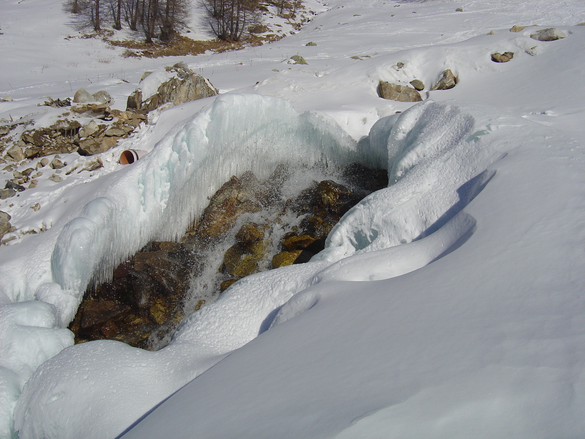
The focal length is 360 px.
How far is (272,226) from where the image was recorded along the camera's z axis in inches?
196

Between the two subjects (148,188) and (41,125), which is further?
(41,125)

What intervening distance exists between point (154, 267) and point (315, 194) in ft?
7.75

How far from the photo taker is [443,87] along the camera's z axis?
5.85 meters

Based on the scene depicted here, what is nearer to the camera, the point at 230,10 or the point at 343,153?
the point at 343,153

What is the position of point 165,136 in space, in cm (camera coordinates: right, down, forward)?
(-174, -114, 493)

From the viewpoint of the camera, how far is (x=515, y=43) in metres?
5.97

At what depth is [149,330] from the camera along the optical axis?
407 centimetres

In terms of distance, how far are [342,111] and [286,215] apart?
5.92ft

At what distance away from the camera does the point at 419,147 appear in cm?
364

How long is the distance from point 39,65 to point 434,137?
40.9ft

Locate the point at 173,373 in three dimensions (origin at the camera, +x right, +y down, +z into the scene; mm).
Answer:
(-694, 897, 2092)

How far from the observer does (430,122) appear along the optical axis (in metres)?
3.94

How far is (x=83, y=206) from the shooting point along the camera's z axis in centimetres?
436

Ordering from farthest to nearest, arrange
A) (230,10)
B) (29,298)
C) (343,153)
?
(230,10) → (343,153) → (29,298)

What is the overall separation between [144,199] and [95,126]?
217 centimetres

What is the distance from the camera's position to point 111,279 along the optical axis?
14.1 ft

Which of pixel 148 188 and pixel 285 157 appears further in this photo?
pixel 285 157

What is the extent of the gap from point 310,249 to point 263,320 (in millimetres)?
2212

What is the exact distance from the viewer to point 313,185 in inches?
210

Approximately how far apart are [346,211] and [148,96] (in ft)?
14.1

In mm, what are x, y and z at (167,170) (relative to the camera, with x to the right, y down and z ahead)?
(-1637, -641, 4684)

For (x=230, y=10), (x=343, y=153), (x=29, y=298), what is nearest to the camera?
(x=29, y=298)
